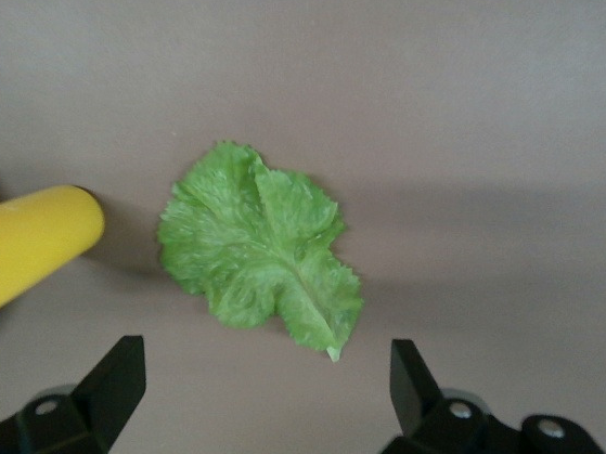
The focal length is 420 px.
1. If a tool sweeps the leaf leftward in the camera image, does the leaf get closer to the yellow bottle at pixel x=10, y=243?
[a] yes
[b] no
a
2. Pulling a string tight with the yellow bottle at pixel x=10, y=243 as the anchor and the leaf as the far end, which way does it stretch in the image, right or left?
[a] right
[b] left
a
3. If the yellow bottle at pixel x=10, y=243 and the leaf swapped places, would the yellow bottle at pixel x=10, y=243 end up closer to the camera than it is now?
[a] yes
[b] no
b
